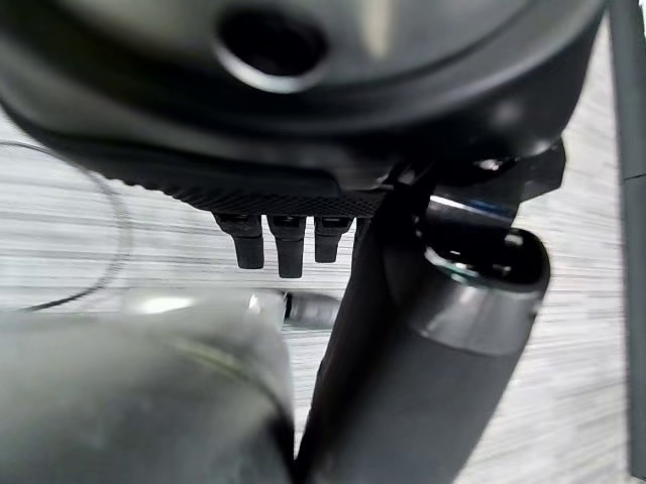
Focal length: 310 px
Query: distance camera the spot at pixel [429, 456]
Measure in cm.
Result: Roughly 9 cm.
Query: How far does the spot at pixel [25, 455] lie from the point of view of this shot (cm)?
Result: Roughly 11 cm.
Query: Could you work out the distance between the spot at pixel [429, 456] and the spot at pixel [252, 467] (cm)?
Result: Roughly 6 cm.
